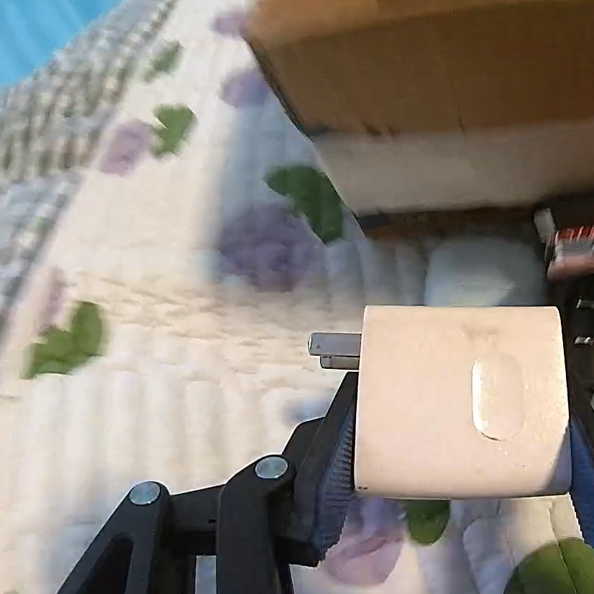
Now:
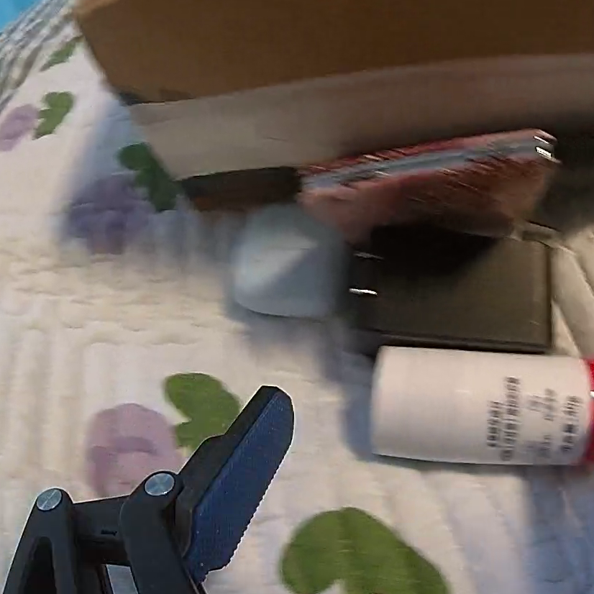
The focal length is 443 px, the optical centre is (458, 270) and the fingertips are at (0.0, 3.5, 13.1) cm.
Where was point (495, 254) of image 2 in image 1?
out of view
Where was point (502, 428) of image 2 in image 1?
out of view
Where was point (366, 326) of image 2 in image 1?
[586, 372]
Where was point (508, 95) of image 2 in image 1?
out of view
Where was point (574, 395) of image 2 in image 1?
out of view
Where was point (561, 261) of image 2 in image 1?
out of view
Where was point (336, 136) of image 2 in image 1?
[530, 179]
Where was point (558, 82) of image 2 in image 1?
out of view
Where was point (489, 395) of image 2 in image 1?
out of view
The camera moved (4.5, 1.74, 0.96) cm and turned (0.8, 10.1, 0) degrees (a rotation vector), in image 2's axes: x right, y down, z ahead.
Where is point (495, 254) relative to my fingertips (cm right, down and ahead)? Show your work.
In image 1: out of view, so can't triangulate
Depth by eye ≈ 14.6 cm
Right of the camera = (x − centre x) × depth ÷ focal length = (495 − 458) × 14.6 ÷ 443 = 1.2 cm
Down from the camera = (y − centre y) × depth ÷ focal length = (254 − 270) × 14.6 ÷ 443 = -0.5 cm
Offset = (right, down, depth) − fingertips = (1.2, -0.5, 14.6) − (0.0, 3.5, 13.1) = (1.2, -4.0, 1.5) cm
Between the fingers? no
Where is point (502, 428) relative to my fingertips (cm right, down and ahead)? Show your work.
In image 1: out of view, so can't triangulate
Depth by eye ≈ 11.8 cm
Right of the camera ≈ 1.2 cm
Down from the camera ≈ 4.4 cm
Offset = (right, down, depth) − fingertips = (1.2, 4.4, 11.8) − (0.0, 3.5, 13.1) = (1.2, 0.9, -1.3) cm
Between the fingers? yes
